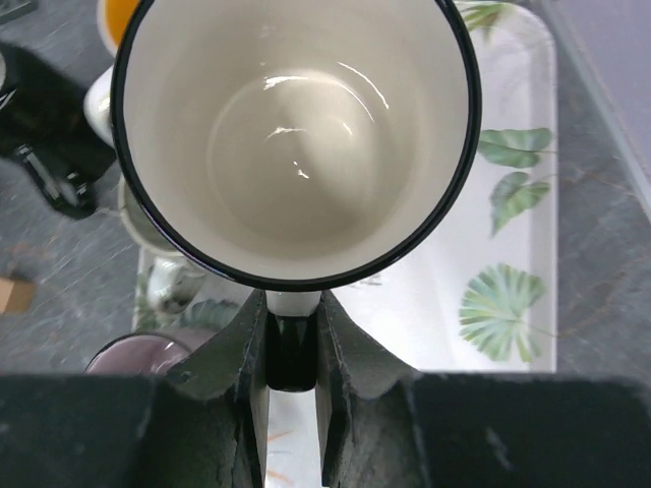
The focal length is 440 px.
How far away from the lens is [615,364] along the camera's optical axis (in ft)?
1.080

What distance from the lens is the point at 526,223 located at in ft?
1.109

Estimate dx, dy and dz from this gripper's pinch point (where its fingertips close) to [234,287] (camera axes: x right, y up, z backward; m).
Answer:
(-0.060, -0.016, -0.190)

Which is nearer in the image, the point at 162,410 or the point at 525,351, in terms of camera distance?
the point at 162,410

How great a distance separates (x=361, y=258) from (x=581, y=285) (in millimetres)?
297

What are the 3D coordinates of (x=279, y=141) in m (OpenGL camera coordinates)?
(-0.014, 0.031, -0.133)

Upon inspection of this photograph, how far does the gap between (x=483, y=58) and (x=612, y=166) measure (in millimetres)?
129

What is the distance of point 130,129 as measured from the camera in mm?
101

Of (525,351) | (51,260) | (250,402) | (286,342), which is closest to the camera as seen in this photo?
(250,402)

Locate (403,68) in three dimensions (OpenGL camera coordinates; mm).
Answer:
(20, 46, -117)

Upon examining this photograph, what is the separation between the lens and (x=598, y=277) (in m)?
0.337

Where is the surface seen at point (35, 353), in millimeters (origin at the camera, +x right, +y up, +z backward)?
(-240, -91, -346)

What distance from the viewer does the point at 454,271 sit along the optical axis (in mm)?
335

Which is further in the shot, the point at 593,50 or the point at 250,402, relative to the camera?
the point at 593,50

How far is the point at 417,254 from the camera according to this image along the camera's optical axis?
33.8 centimetres

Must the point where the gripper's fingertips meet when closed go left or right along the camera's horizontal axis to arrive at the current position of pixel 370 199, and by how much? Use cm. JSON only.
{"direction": "right", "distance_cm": 2.4}

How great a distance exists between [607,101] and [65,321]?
46.7cm

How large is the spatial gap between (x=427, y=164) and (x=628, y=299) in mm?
303

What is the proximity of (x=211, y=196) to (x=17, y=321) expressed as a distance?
1.078 feet

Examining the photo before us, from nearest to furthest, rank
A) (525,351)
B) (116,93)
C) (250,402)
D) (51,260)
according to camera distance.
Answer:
(250,402) → (116,93) → (525,351) → (51,260)

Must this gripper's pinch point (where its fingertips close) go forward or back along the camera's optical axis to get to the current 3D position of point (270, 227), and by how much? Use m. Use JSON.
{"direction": "back", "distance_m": 0.019}

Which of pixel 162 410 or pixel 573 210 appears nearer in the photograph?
pixel 162 410

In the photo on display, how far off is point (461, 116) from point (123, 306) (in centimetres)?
32.4

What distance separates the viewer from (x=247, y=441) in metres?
0.067

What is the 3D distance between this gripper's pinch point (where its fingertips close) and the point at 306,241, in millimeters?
28

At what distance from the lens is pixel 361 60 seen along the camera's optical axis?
0.123m

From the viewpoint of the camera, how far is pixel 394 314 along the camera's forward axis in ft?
1.091
